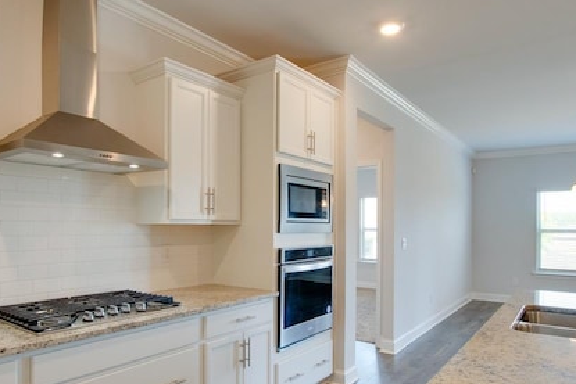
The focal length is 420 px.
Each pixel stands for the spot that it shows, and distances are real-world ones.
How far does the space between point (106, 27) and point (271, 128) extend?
1175 millimetres

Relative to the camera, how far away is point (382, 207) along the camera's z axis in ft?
14.9

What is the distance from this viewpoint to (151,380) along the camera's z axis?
1906mm

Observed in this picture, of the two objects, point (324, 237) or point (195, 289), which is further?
point (324, 237)

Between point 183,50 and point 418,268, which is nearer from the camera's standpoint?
point 183,50

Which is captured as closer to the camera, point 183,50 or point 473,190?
point 183,50

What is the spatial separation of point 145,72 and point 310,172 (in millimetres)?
1340

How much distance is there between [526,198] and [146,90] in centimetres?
692

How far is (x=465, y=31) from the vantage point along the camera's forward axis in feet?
10.3

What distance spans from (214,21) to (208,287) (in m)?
1.83

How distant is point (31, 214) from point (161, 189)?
70 cm

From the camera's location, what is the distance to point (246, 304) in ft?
8.25

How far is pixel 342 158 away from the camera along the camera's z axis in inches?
138

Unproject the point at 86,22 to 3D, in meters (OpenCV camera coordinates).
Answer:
(-1.07, -0.89, 2.22)

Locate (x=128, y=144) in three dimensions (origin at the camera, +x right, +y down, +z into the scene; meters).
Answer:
(-0.83, -0.24, 2.13)

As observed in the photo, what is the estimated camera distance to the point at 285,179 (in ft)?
9.51

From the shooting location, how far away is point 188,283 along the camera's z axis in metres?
2.88

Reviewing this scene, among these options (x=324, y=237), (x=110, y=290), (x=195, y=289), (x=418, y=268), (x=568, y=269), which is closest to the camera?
(x=110, y=290)

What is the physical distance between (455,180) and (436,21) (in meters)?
4.26

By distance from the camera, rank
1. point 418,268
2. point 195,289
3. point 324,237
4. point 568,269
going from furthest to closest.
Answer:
1. point 568,269
2. point 418,268
3. point 324,237
4. point 195,289

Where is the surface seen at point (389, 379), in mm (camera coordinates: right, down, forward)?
(888, 1665, 3634)

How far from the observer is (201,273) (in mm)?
3006

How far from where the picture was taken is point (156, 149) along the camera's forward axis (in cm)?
246
